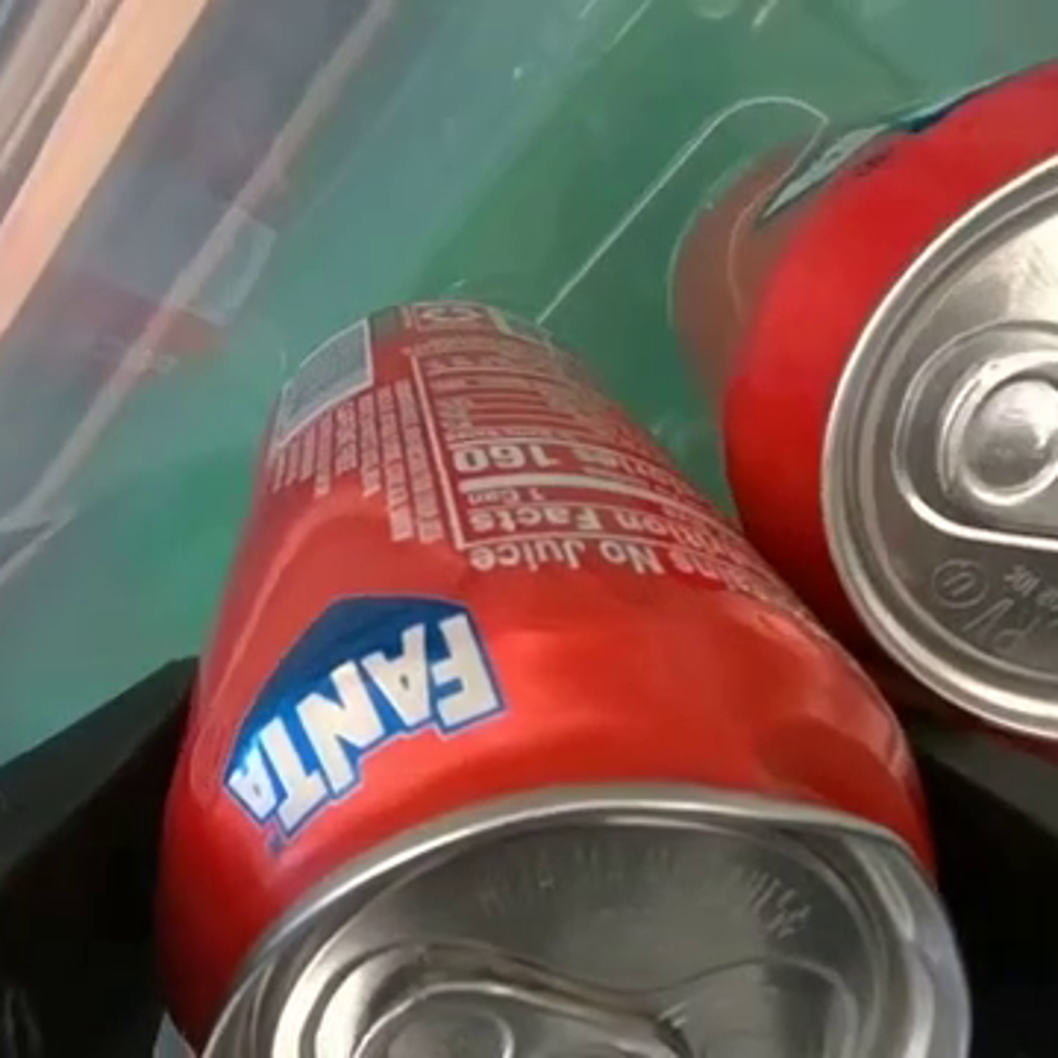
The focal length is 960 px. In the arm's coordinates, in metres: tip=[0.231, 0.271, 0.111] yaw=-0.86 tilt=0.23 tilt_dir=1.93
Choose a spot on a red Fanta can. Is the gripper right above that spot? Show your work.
Red Fanta can: at (506, 677)
Where the gripper would land: (513, 704)
Gap right in the image: about 0.005 m
Gap up in the image: about 0.023 m
Image right, in the arm's axes = (cos(yaw), sin(yaw)) = (cos(-0.86), sin(-0.86)) = (0.652, -0.758)
Image up, in the arm's axes = (-sin(yaw), cos(yaw)) = (0.758, 0.652)
Move = gap right * image right + gap up * image up = 0.005 * (0.652, -0.758) + 0.023 * (0.758, 0.652) = (0.021, 0.011) m
Goal = tip + move = (0.231, 0.271) + (0.021, 0.011) = (0.252, 0.282) m
Distance to move = sqrt(0.021^2 + 0.011^2) = 0.024 m
Lined up (within 0.02 m)? 0.024 >= 0.02, so no
